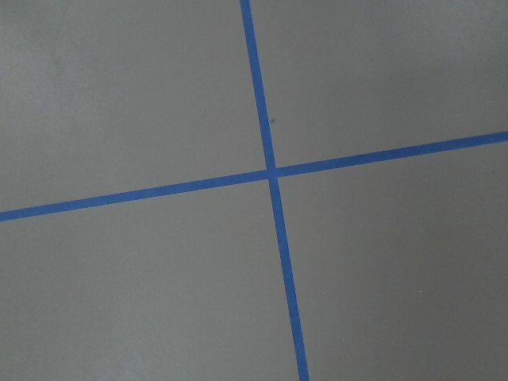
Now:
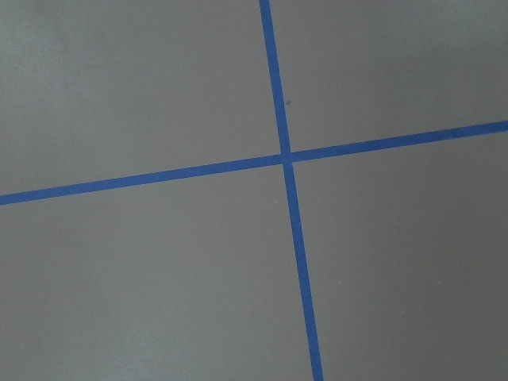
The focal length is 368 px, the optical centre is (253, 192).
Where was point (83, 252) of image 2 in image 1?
[78, 266]
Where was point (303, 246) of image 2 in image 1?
[289, 257]
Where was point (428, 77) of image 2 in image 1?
[404, 95]
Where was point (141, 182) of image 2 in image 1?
[133, 198]
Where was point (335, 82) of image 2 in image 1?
[317, 100]
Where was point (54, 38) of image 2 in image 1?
[49, 62]
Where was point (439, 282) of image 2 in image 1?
[419, 290]
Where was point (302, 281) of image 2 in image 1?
[289, 291]
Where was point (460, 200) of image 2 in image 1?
[438, 211]
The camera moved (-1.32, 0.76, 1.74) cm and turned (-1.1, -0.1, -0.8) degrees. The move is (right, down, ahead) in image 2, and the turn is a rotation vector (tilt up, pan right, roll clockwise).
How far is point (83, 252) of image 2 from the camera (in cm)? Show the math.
Match in image 1: (78, 266)
Lens distortion: small
Corrected for the turn = (78, 266) rotated by (1.1, 0.1, 0.8) degrees = (78, 256)
Disparity in x = 78 − 83 = -5 px, too small to triangulate
Estimated depth ≈ 39.0 cm
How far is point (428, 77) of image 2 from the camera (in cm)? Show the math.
Match in image 1: (404, 95)
Lens distortion: small
Corrected for the turn = (404, 95) rotated by (1.1, 0.1, 0.8) degrees = (407, 89)
Disparity in x = 407 − 428 = -21 px
Pixels from centre = 407 − 253 = 154 px
Depth = (focal length × move right − pixels from centre × move ahead) / disparity = (368 × (-1.32) − 154 × 1.74) / (-21) = (-485.76 − 267.96) / (-21) = -753.72 / (-21) = 35.9 cm
